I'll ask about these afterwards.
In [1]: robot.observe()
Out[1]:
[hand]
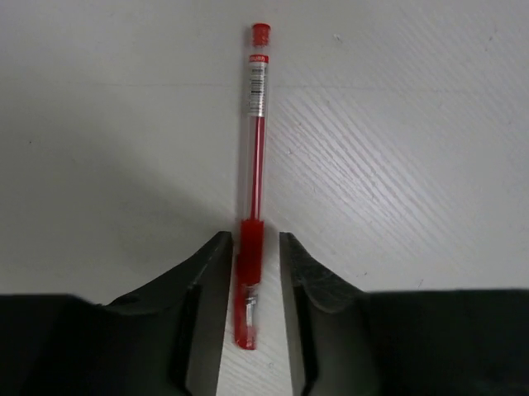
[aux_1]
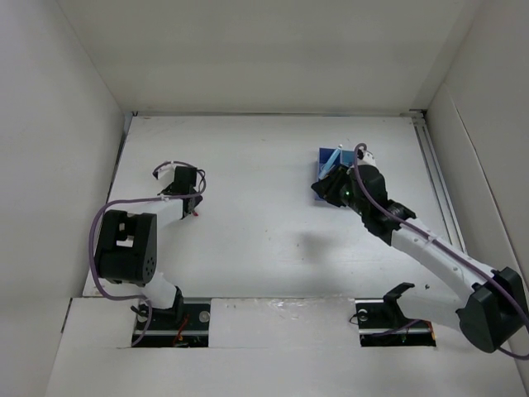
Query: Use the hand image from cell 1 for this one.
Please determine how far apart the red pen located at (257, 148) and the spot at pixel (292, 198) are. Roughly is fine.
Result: 29 mm.
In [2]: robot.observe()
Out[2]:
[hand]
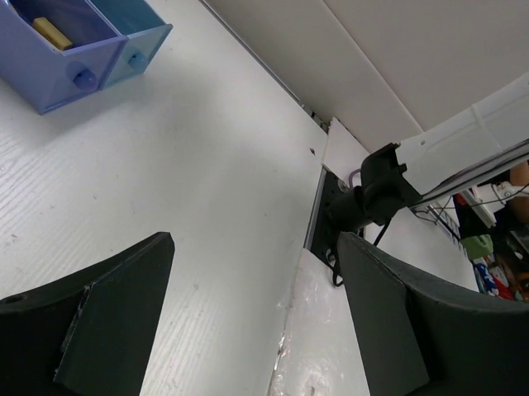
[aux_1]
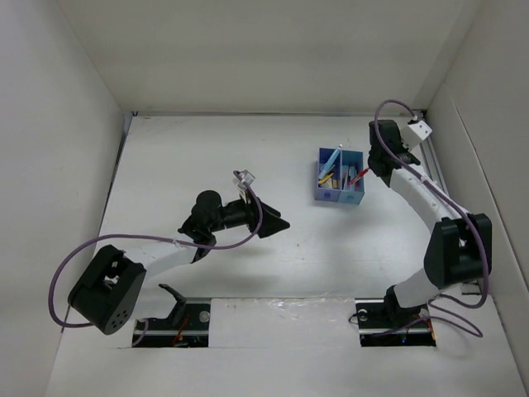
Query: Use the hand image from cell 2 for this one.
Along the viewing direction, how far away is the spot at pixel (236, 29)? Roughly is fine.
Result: 650 mm.
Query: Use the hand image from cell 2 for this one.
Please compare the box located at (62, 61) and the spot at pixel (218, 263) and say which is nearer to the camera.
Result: The box located at (62, 61).
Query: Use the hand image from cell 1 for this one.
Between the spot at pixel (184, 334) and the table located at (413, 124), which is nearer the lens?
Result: The spot at pixel (184, 334).
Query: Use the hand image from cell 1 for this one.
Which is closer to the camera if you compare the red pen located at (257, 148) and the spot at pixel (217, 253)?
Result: The spot at pixel (217, 253).
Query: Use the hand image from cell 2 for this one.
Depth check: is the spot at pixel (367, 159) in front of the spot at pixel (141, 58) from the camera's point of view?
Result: No.
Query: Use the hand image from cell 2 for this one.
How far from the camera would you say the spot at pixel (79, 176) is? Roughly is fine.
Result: 284 mm.
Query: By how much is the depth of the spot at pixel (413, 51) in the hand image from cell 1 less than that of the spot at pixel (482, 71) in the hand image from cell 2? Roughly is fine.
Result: 441 mm.
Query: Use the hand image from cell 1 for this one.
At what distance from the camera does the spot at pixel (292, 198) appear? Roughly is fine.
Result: 156 mm.
